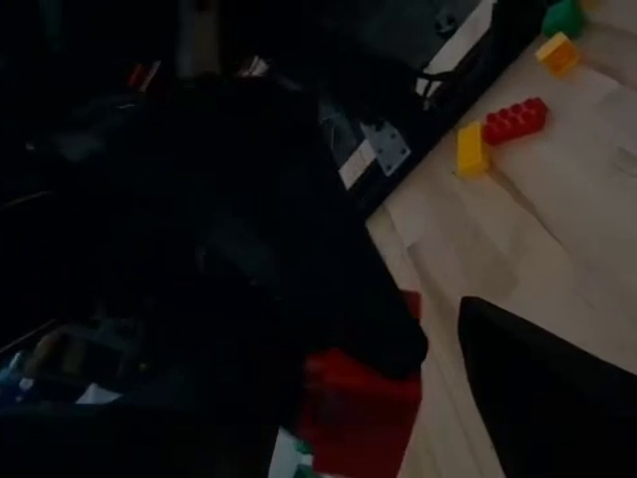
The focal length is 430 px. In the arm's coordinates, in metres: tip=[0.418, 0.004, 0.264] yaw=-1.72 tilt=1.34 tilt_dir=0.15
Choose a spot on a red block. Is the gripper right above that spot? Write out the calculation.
Red block: pixel (360, 410)
Going straight down, the gripper lands at: (386, 317)
Gap right in the picture ≈ -0.003 m
Gap up in the picture ≈ -0.027 m
Picture right, in the arm's axes = (cos(yaw), sin(yaw)) = (cos(-1.72), sin(-1.72)) = (-0.149, -0.989)
Picture up, in the arm's axes = (-sin(yaw), cos(yaw)) = (0.989, -0.149)
Move = gap right × picture right + gap up × picture up = -0.003 × (-0.149, -0.989) + (-0.027) × (0.989, -0.149) = (-0.026, 0.007) m
New position = tip + move = (0.418, 0.004) + (-0.026, 0.007) = (0.392, 0.011) m
Length of the move = √((-0.026)² + 0.007²) = 0.027 m
Lined up (within 0.02 m)? 0.027 ≥ 0.02, so no
